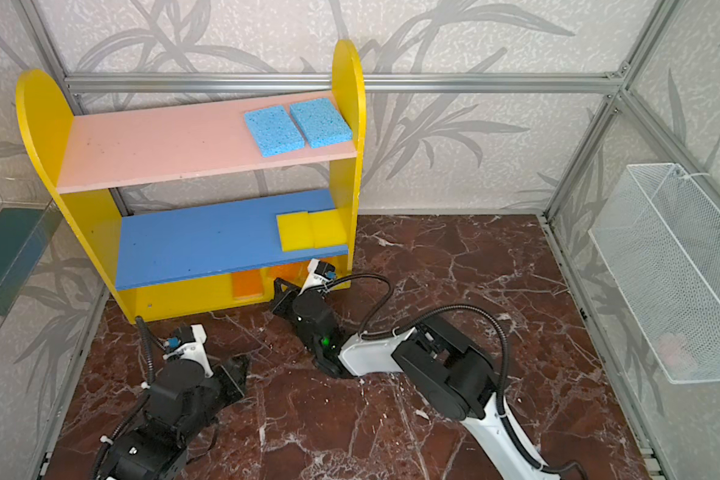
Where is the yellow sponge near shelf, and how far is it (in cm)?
(329, 229), 97.4 cm
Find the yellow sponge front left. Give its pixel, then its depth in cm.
(297, 233), 96.7 cm
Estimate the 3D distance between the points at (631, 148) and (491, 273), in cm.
40.2
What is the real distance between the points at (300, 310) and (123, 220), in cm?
51.2
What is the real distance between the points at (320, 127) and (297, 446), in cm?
59.3
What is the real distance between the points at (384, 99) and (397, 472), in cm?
78.1
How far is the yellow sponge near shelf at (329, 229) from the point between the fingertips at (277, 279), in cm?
15.9
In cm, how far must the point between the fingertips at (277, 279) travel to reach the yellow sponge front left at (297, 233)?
11.3
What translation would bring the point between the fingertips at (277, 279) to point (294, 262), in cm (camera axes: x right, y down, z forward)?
3.8, -3.7, -2.7
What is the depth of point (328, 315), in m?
0.791
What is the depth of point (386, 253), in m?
1.153
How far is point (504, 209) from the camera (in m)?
1.287
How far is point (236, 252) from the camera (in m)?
0.964
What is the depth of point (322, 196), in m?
1.109
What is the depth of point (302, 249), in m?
0.965
